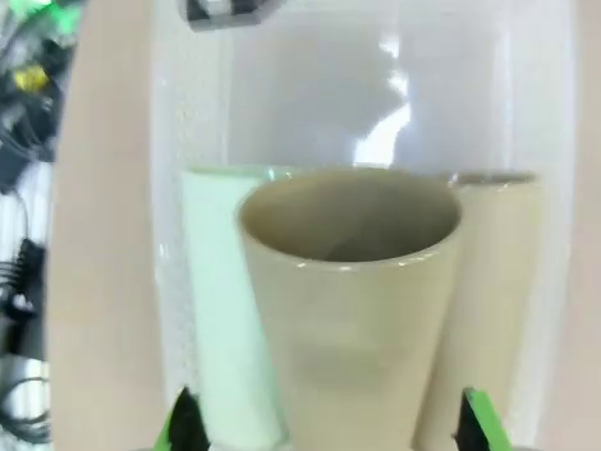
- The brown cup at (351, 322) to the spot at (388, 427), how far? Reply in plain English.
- 6.4 centimetres or so.
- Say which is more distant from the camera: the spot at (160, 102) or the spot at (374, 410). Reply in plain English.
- Farther: the spot at (160, 102)
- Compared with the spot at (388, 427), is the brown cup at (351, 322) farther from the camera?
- nope
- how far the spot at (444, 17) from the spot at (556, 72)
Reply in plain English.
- It comes to 9.3 centimetres.
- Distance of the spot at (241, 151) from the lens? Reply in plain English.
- Depth: 32.9 centimetres.
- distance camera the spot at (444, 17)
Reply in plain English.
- It's 30.9 centimetres away.
